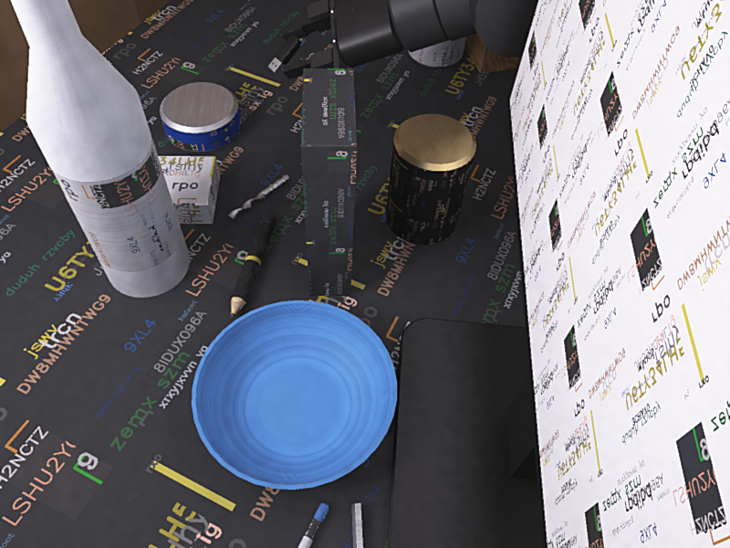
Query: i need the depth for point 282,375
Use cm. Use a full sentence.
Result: The z-distance from the camera to point 282,375 is 50.8 centimetres.
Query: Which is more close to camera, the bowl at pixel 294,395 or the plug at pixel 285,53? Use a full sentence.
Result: Of the bowl at pixel 294,395 and the plug at pixel 285,53, the camera is closer to the bowl.
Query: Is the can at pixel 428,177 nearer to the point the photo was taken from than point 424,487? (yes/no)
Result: No.
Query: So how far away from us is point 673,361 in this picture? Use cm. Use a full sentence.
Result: The depth at point 673,361 is 21.3 centimetres.
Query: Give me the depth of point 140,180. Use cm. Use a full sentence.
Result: In this image, the depth of point 140,180 is roughly 45.4 centimetres.
